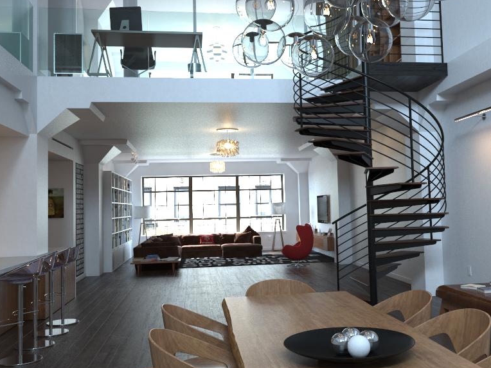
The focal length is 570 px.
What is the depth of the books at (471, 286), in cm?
648.2
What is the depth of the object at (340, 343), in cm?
256.8
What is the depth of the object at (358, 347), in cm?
249.4
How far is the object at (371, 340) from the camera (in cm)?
258.0
